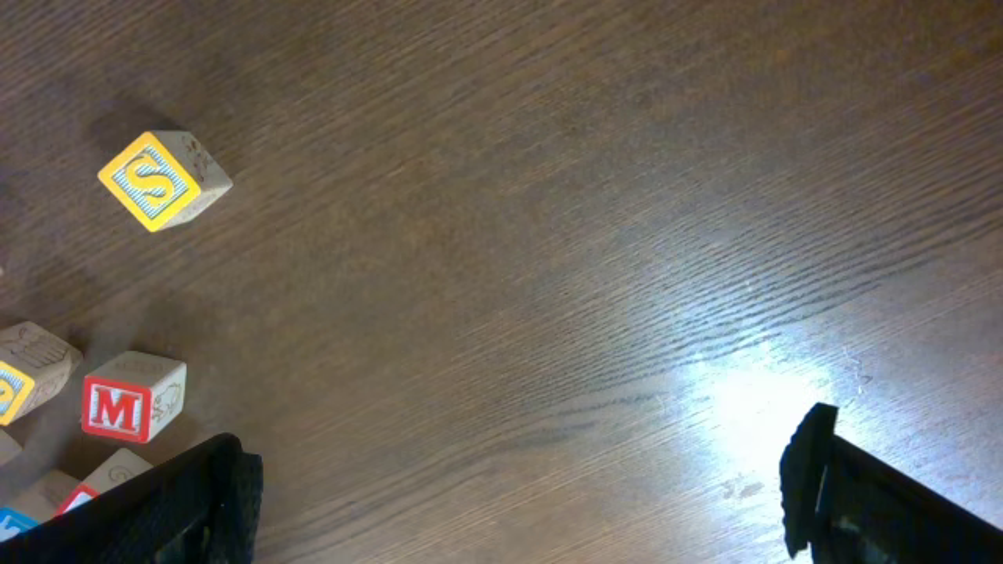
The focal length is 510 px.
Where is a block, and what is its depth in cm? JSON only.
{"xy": [165, 177], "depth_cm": 20.5}
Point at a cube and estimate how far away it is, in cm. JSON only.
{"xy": [39, 359], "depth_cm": 23.7}
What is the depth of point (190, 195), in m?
0.208
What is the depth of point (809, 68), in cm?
23.5
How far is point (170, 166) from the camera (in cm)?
20.5
